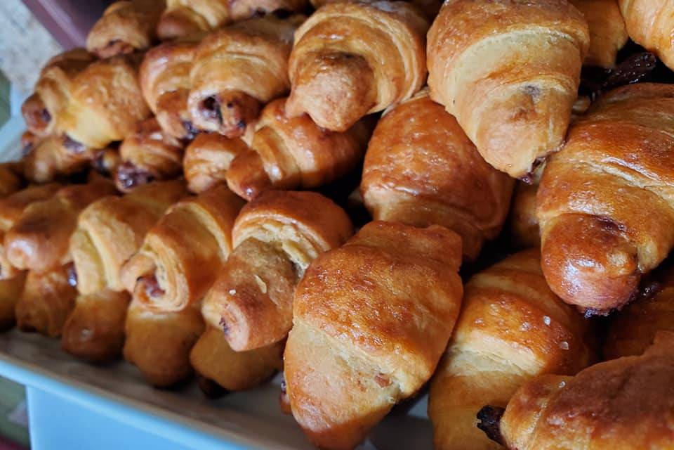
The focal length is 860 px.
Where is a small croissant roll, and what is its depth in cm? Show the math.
Location: (433, 176)
Edges: (375, 128), (499, 230)
Size in pixels = √((499 - 375)² + (230 - 128)²) = 161 px
Actual size ≈ 4.8 cm
Depth = focal length × actual size / size in pixels = 860 × 4.8 / 161 = 25.6 cm
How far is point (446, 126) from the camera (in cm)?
26.0
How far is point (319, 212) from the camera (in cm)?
26.5
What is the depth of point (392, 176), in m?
0.26
